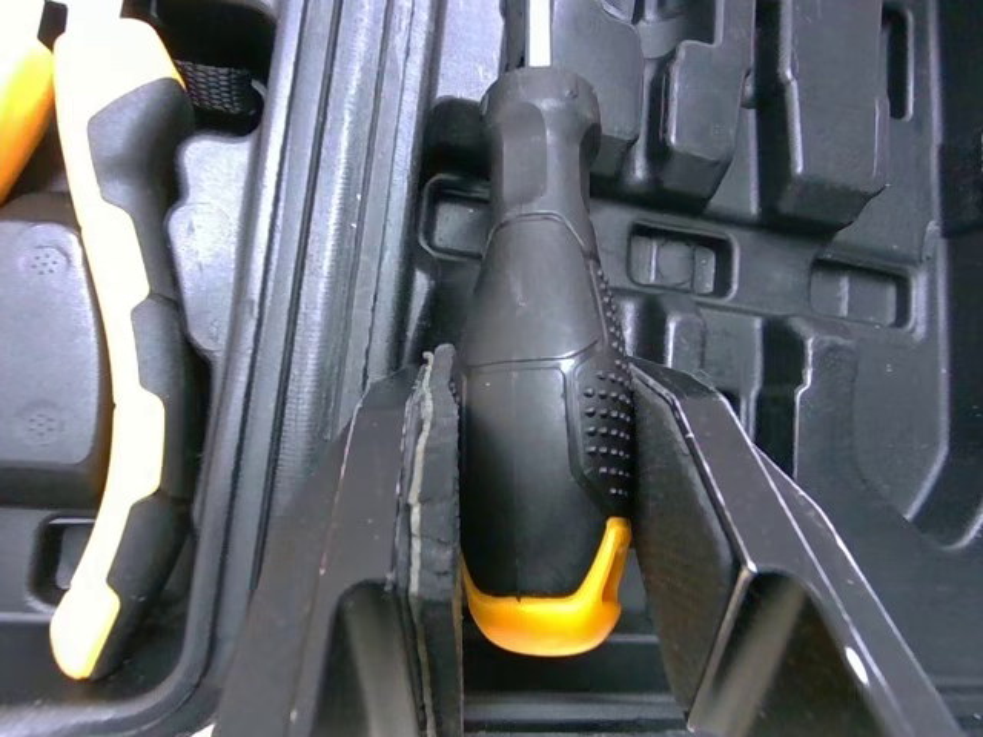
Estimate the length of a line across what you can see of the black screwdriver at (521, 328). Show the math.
True size: about 2.3 cm
Edge pixels: (463, 330), (619, 327)
Size in the image = sqrt((619 - 463)^2 + (330 - 327)^2) = 156 px
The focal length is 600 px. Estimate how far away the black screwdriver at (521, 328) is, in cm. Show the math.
Distance from the camera = focal length * true size / size in the image = 600 * 2.3 / 156 = 8.8 cm
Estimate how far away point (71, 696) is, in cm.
8.5
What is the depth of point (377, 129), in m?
0.104
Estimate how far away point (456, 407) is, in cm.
7.8
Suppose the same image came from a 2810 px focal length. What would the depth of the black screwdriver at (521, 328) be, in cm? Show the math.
Distance from the camera = focal length * true size / size in the image = 2810 * 2.3 / 156 = 41.4 cm
